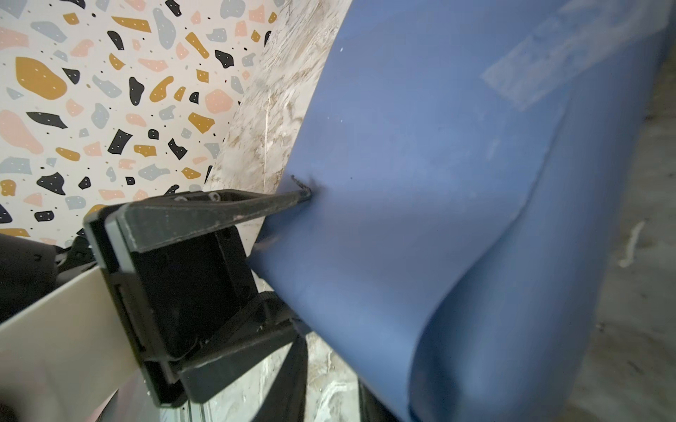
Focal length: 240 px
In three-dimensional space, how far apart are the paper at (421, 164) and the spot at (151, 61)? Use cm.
65.0
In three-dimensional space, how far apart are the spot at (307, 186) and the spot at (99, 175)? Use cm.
63.2
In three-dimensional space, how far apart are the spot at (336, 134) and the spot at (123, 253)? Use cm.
11.0
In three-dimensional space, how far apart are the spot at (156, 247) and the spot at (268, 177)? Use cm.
23.4
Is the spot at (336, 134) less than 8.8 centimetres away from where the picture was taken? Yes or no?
No.
